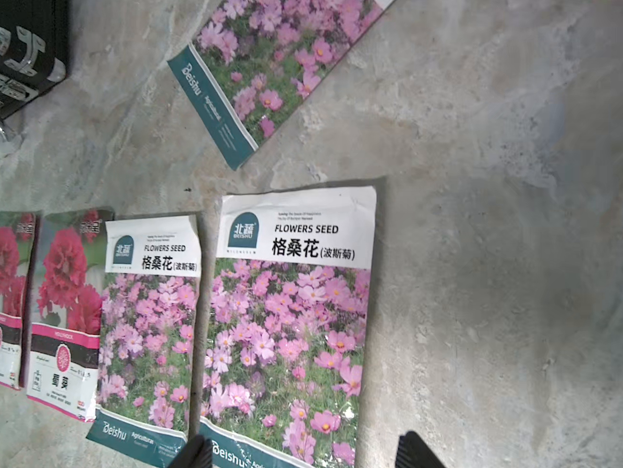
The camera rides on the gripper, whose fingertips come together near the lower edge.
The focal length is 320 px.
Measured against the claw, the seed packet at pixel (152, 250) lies left.
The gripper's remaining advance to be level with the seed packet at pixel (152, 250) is 16.7 centimetres.
